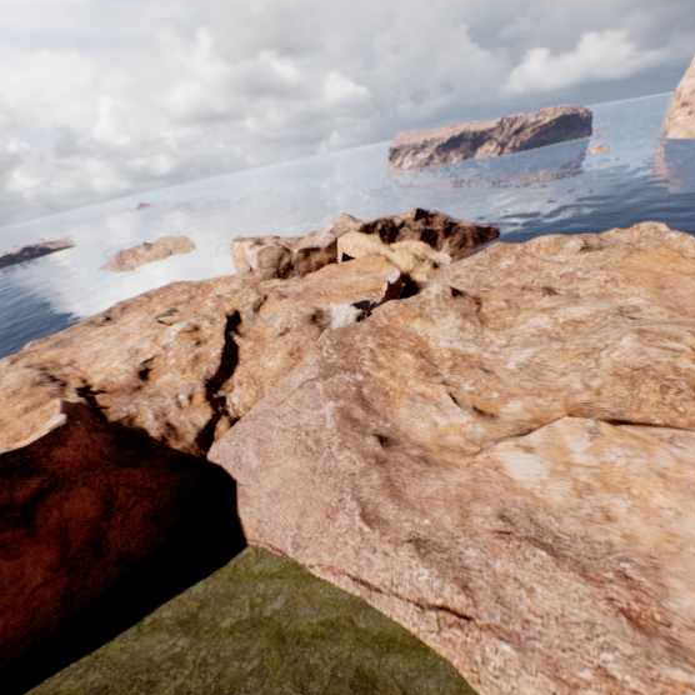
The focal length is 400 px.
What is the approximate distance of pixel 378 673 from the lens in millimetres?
11965

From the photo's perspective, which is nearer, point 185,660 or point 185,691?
point 185,691

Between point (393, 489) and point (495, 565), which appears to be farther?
point (393, 489)

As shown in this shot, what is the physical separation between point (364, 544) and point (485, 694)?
6249mm

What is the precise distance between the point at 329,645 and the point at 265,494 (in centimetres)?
1027

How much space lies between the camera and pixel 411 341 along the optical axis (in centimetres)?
3206

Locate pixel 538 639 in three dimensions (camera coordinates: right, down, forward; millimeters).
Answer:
(5811, 8923, 11882)

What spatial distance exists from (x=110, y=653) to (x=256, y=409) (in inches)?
703

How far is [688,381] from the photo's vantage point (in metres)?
20.4

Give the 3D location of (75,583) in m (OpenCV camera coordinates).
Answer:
(-11.37, 9.86, 16.01)

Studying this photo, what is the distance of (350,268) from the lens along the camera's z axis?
187 ft

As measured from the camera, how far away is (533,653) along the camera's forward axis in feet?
38.1

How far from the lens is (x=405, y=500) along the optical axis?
57.8 feet

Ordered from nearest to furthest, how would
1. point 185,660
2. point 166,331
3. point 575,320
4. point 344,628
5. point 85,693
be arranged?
point 85,693 < point 185,660 < point 344,628 < point 575,320 < point 166,331

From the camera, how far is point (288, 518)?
66.4ft

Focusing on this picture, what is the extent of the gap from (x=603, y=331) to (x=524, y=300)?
953 centimetres

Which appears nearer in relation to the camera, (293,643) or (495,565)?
(293,643)

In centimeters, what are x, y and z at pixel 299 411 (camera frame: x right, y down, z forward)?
(-315, 423, 2577)

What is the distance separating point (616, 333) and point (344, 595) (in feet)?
74.5

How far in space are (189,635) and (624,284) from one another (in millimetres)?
37111

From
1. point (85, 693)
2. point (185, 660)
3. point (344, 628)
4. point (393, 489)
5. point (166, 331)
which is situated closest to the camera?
point (85, 693)

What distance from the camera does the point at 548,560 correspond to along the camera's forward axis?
13.9 m

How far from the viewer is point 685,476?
16569 mm
